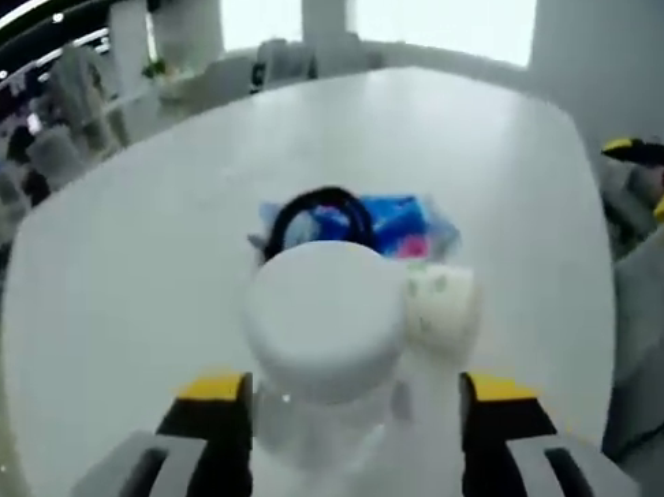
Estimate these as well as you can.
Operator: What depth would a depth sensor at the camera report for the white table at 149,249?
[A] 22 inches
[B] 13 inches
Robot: B
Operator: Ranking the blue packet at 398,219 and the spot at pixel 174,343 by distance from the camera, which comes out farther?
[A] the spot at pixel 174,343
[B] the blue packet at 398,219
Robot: B
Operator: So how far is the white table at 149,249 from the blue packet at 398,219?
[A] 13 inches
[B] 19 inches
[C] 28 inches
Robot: A
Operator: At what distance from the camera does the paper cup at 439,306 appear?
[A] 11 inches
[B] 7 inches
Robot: B
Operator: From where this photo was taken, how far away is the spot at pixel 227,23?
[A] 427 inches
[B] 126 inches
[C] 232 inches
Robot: B
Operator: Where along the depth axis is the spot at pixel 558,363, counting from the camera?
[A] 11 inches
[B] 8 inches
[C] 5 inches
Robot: B
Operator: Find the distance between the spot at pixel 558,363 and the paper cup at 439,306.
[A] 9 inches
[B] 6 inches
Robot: B
